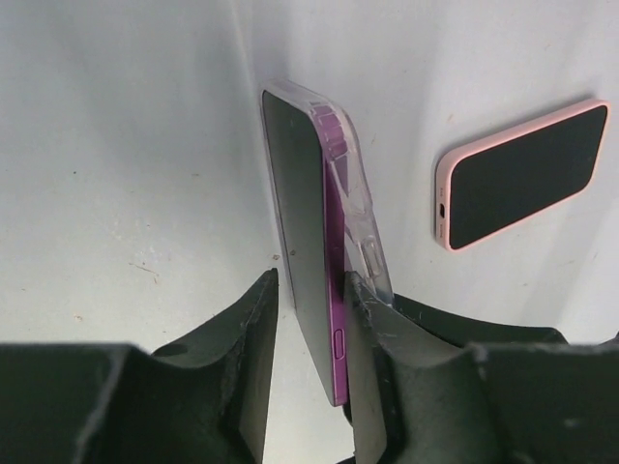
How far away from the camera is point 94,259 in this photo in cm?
17.4

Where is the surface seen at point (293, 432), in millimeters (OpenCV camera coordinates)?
(-16, 161, 306)

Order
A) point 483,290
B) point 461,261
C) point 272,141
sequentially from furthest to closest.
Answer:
point 483,290 > point 461,261 > point 272,141

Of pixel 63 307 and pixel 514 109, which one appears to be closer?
pixel 63 307

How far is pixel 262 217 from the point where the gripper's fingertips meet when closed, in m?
0.06

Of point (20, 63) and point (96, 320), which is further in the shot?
point (96, 320)

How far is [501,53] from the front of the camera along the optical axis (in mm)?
219

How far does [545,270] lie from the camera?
1.178 ft

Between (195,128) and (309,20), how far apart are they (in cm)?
6.9

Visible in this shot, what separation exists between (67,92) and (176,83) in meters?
0.04

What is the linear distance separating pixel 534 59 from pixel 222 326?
0.25m

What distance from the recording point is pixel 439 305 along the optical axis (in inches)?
12.22

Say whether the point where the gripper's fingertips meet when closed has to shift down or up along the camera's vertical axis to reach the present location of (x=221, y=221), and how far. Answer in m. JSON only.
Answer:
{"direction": "up", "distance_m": 0.024}

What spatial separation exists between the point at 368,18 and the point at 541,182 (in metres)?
0.18

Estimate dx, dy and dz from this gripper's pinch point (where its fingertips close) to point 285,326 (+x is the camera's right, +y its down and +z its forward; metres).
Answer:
(-0.016, 0.042, 0.097)

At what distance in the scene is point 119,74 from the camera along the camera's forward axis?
0.476 feet

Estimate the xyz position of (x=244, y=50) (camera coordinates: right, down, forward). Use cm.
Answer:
(-2.9, -7.9, 16.0)

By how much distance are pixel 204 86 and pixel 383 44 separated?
0.298 feet

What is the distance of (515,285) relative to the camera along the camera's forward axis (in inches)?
13.69

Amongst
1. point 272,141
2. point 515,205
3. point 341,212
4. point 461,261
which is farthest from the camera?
point 461,261

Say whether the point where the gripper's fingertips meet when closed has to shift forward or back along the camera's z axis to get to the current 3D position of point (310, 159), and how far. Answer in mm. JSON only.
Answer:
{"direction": "back", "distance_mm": 24}

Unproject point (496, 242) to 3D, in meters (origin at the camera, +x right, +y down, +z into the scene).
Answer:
(0.148, 0.006, 0.303)

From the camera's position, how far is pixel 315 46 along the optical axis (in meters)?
0.17

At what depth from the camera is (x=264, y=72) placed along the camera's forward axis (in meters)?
0.17

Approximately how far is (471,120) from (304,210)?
144mm

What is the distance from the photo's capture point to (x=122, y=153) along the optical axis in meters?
0.16

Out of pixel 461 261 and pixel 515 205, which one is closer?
pixel 515 205
